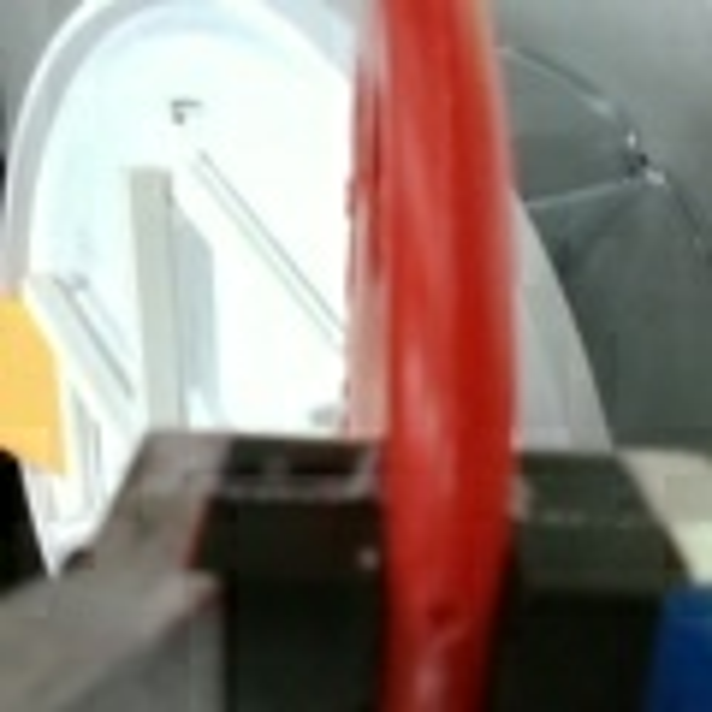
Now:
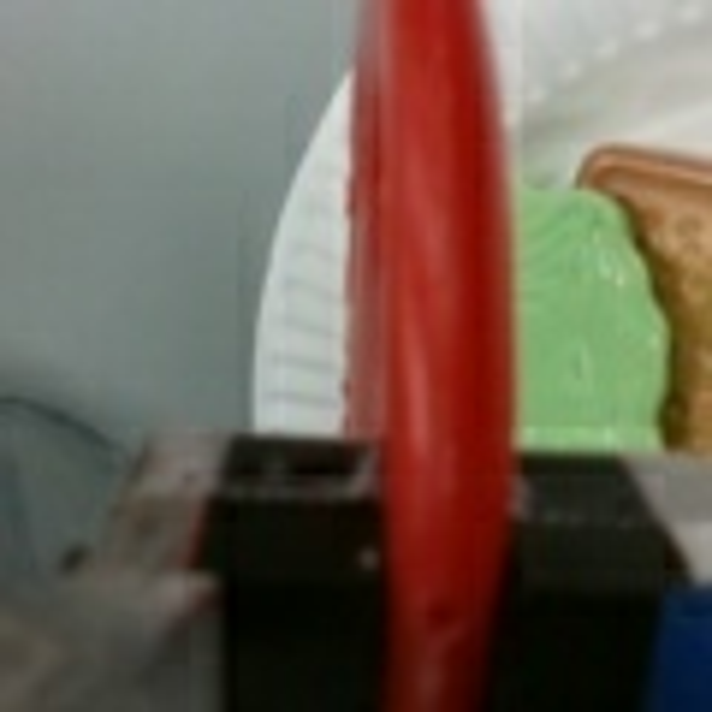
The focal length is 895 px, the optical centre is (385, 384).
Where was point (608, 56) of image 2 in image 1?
out of view
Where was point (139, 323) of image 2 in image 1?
out of view
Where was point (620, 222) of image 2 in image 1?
out of view
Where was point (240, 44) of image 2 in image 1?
out of view
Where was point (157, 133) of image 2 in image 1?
out of view
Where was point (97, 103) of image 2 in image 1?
out of view
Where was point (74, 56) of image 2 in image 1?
out of view
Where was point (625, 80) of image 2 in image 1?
out of view
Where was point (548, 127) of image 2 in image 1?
out of view
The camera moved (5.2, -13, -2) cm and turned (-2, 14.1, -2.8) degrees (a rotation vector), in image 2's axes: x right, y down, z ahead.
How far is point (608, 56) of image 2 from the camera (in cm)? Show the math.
In image 1: out of view, so can't triangulate
Depth by eye ≈ 16.0 cm
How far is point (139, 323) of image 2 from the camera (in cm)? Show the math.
In image 1: out of view, so can't triangulate
Depth by eye ≈ 26.2 cm
